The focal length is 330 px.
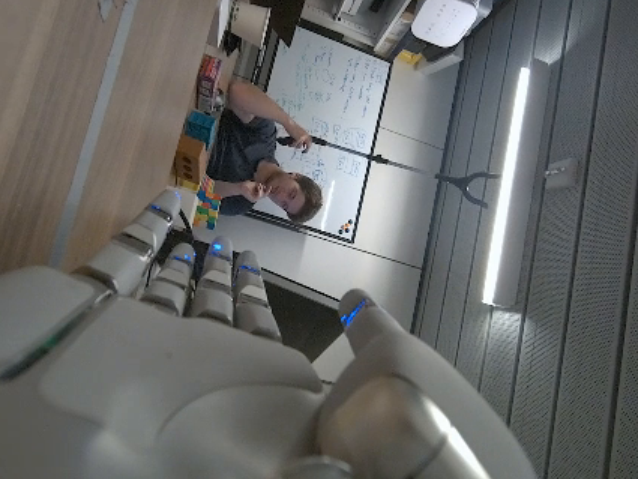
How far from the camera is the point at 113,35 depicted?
218mm

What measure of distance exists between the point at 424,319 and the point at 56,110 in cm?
242.8

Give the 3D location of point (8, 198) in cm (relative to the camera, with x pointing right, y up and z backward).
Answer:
(-15.7, 1.9, -15.0)

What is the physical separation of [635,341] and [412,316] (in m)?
1.237

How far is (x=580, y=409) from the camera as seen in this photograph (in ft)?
4.618

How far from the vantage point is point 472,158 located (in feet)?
7.617

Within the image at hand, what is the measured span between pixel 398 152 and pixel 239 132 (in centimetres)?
138.0

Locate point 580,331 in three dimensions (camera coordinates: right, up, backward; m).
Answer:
(1.030, -0.341, -1.480)

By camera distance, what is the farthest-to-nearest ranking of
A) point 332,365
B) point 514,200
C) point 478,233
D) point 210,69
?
1. point 332,365
2. point 478,233
3. point 514,200
4. point 210,69

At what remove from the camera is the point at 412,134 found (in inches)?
96.64

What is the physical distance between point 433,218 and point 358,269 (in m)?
0.641

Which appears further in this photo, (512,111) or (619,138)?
(512,111)

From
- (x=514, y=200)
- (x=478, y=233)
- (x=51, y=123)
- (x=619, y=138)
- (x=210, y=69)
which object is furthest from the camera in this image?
(x=478, y=233)

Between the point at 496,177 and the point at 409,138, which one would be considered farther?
the point at 409,138

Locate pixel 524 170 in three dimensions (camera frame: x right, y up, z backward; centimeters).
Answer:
(103.0, 32.5, -185.1)

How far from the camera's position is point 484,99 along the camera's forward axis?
2.360 metres

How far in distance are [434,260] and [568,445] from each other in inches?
46.16

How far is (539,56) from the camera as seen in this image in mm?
2038

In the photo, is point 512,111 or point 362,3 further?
point 362,3

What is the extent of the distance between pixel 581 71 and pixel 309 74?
1.377 meters

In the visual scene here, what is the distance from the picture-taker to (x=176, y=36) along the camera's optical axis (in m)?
0.356

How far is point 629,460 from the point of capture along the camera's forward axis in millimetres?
1241

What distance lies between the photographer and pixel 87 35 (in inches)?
7.37
